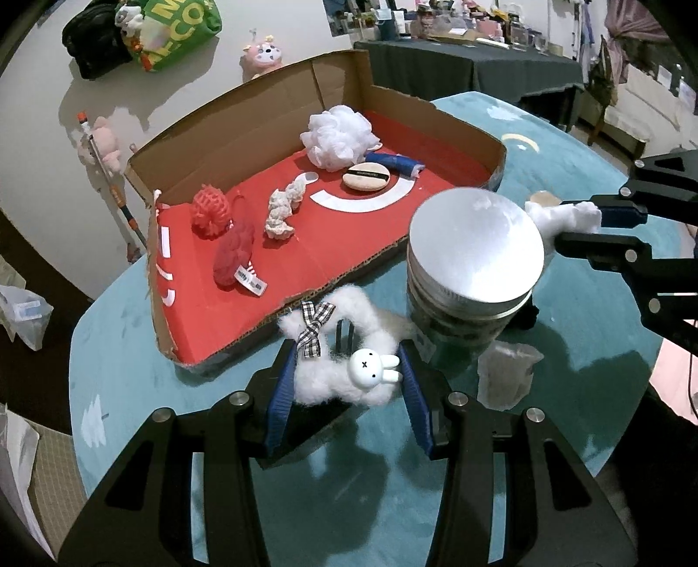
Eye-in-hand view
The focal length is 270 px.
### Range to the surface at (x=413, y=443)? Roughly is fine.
approximately 0.16 meters

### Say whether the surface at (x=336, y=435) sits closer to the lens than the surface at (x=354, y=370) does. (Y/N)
N

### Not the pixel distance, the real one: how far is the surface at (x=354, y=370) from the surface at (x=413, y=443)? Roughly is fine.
approximately 0.11 meters

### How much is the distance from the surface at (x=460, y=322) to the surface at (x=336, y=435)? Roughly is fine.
approximately 0.14 meters

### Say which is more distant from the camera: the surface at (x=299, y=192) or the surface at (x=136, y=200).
the surface at (x=136, y=200)

